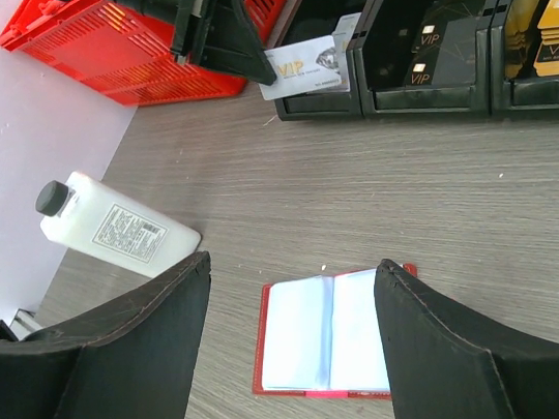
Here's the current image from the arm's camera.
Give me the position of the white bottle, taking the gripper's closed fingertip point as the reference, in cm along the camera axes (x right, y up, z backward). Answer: (-21.0, 1.5, -26.4)
